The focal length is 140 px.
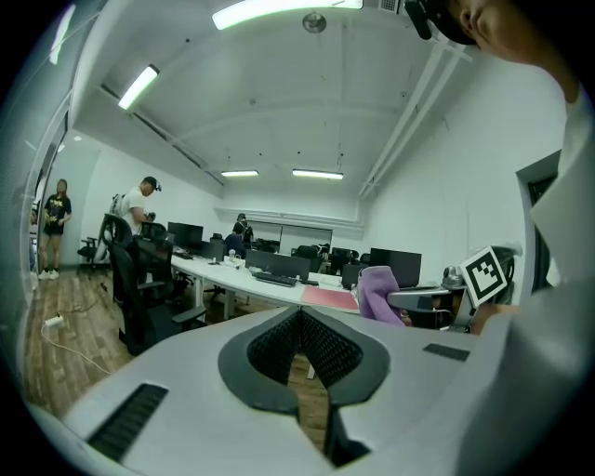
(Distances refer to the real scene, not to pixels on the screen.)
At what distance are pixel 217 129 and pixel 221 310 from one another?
3.752 metres

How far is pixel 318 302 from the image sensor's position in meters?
0.962

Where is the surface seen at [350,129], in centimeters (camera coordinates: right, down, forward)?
(99.1, -209.2, 224.7)

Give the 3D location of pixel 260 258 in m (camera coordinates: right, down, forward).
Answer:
(-0.455, 0.257, 1.642)

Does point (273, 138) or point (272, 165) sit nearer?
point (273, 138)

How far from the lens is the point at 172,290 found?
113.7cm

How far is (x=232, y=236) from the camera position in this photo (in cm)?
253.3

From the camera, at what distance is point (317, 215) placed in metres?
4.122

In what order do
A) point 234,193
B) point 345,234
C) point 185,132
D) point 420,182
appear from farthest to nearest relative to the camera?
1. point 234,193
2. point 345,234
3. point 185,132
4. point 420,182

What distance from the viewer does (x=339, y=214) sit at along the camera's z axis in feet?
13.809

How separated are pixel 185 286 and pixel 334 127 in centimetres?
360.5

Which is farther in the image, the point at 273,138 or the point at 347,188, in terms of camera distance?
the point at 347,188

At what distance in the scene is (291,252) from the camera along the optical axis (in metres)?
4.633

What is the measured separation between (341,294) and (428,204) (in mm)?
1612

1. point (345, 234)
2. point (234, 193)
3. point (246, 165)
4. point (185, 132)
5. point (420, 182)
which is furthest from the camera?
point (234, 193)

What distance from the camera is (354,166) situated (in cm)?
324.7

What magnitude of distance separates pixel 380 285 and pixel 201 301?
1.579 metres

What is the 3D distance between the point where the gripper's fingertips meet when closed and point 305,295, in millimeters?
1074

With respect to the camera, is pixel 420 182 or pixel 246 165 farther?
pixel 246 165

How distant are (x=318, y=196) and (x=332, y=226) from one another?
1074 mm

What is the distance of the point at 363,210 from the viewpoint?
4206mm

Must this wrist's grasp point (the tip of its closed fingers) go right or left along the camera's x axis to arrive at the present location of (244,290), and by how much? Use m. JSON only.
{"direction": "left", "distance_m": 0.441}

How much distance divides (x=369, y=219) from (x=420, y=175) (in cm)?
243.3

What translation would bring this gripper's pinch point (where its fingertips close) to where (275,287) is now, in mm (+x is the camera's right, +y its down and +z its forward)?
(-210, 387, 1071)

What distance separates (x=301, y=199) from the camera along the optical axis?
14.700 ft

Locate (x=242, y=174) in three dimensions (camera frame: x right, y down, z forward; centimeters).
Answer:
(-153.2, -171.6, 347.9)

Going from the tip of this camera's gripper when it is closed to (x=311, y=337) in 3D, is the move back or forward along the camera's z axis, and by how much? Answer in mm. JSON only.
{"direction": "back", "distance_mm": 22}
